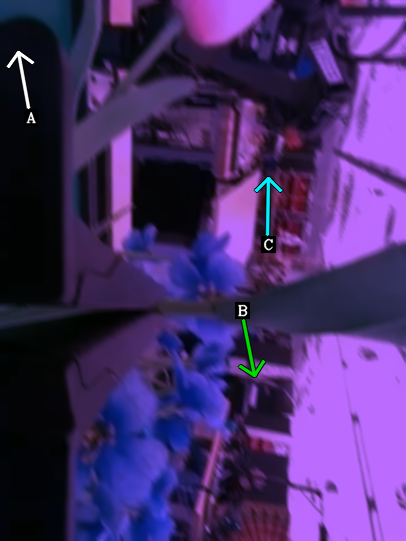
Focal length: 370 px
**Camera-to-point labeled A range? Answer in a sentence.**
Seen from the camera, the point labeled A lies at a depth of 0.04 meters.

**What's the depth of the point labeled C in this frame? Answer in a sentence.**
The point labeled C sits 5.08 meters from the camera.

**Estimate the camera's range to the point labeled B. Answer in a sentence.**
The point labeled B appears at a camera distance of 3.76 meters.

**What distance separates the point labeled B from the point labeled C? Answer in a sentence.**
The 3D distance between the point labeled B and the point labeled C comes to 2.74 meters.

